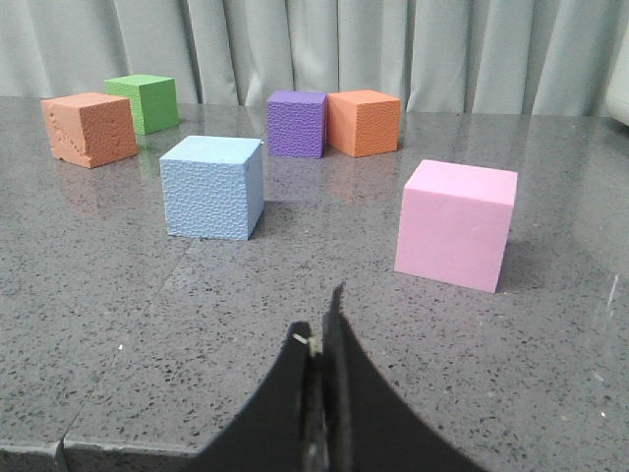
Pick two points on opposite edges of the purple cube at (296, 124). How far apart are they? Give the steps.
Physical size ~ 6.2 cm
Endpoints: (267, 124), (324, 124)
Size in pixels = 324 - 267 = 57 px
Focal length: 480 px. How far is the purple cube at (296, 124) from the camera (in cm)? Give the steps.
Depth = focal length * physical size / size in pixels = 480 * 6.2 / 57 = 52.2 cm
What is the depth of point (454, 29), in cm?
69.0
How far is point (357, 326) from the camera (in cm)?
26.4
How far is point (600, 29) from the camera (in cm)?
68.0
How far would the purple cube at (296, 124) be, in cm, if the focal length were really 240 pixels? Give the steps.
Depth = focal length * physical size / size in pixels = 240 * 6.2 / 57 = 26.1 cm
